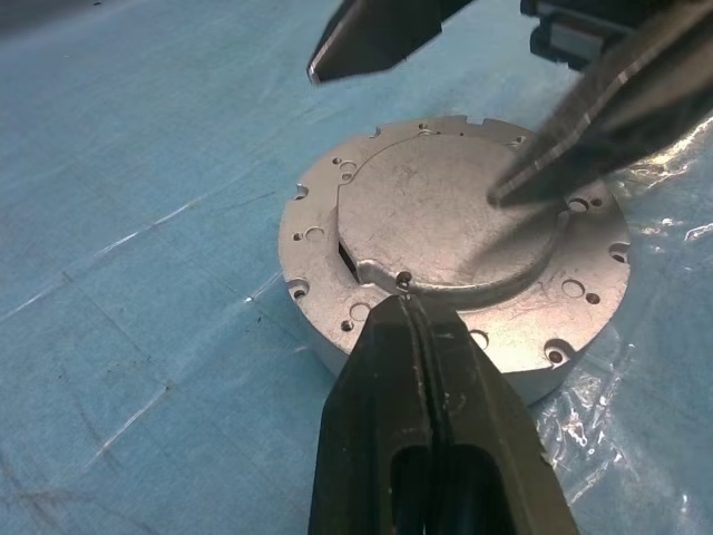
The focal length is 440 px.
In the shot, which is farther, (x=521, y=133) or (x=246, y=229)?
(x=246, y=229)

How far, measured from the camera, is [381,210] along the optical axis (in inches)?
4.57

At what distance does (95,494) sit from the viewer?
11.8cm

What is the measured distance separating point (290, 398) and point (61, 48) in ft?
1.020

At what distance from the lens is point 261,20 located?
1.001 ft

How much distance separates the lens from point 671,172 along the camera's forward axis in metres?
0.177

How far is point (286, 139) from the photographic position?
0.212 metres

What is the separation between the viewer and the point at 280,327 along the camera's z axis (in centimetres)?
14.5

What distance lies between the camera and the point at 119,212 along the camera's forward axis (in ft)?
0.618

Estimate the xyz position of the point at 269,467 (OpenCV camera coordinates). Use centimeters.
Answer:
(-2.3, 5.4, 11.8)

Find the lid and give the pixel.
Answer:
(446, 223)

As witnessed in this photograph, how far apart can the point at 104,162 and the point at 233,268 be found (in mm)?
106

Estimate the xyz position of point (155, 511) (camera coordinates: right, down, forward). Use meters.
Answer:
(-0.052, 0.064, 0.114)

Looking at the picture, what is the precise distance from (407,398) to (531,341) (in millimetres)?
47

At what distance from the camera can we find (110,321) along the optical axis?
0.501ft

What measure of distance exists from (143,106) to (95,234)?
9.8 cm

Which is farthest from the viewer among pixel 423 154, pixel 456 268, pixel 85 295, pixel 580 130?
pixel 85 295

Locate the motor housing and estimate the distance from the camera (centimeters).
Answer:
[335,324], 10.3 centimeters

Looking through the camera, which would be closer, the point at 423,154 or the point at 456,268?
the point at 456,268
